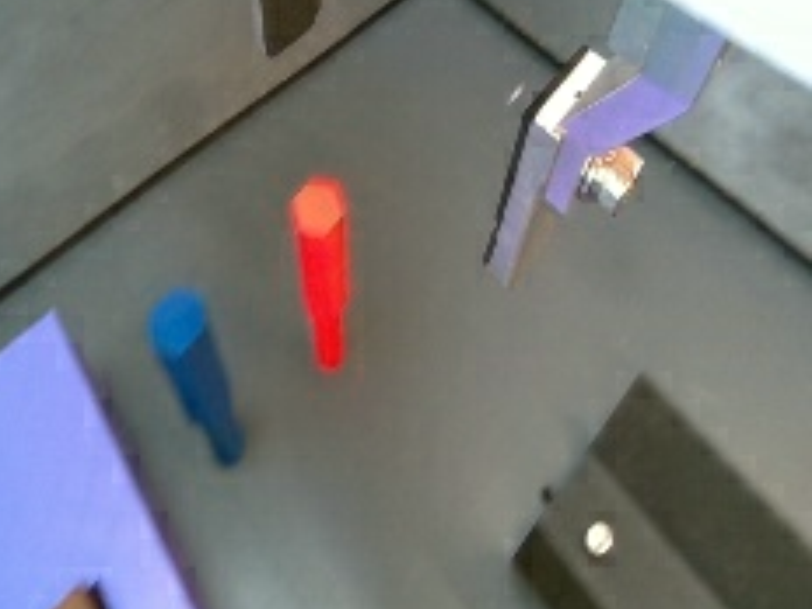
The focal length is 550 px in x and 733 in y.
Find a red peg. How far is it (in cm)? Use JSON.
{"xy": [320, 215], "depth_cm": 22.7}
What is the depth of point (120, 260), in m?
0.341
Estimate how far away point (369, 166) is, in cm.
37.5
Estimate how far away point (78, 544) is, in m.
0.213
